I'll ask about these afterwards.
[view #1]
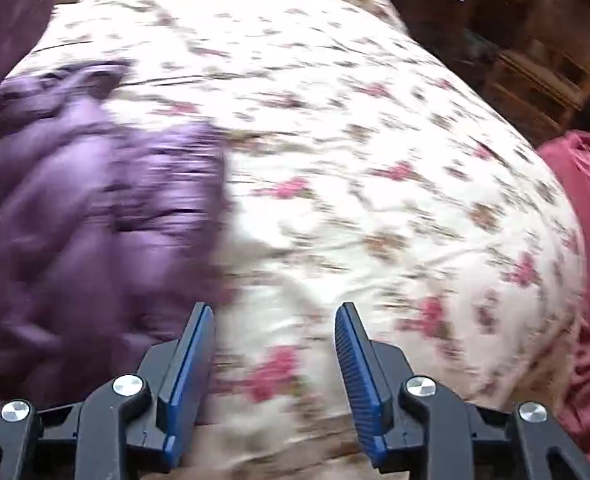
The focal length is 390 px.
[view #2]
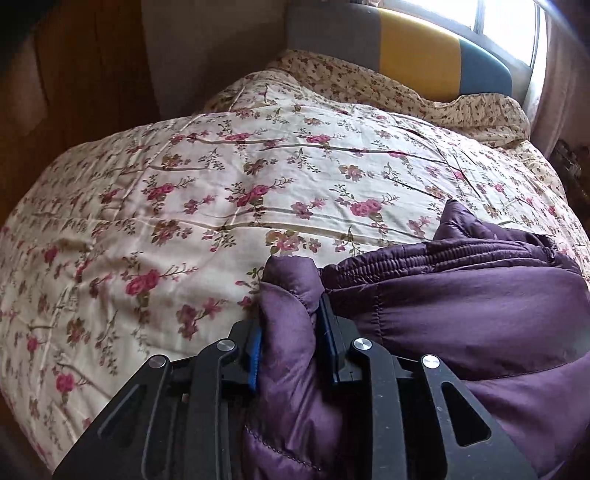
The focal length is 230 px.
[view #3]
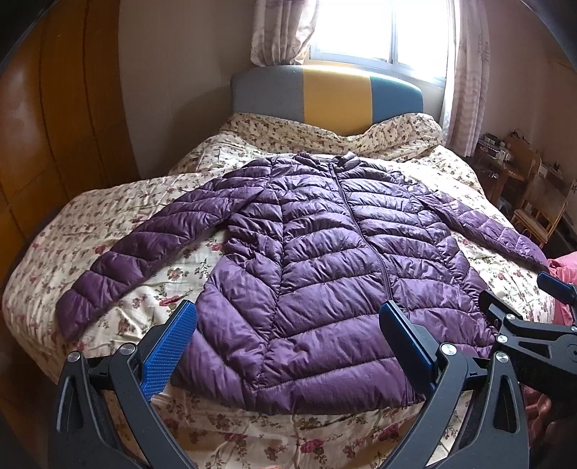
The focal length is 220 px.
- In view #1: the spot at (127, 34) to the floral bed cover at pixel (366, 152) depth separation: 0.09 meters
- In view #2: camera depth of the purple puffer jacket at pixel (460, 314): 0.10 meters
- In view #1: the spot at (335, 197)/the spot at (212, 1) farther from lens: the spot at (212, 1)
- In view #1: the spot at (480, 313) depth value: 0.22 meters
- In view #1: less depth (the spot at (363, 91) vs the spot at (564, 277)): the spot at (564, 277)
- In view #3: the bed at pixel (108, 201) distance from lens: 0.49 meters
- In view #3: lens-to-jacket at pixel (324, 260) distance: 0.30 meters
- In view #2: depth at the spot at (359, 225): 0.17 meters
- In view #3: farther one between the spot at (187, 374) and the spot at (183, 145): the spot at (183, 145)
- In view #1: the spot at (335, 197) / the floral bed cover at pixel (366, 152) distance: 0.06 meters
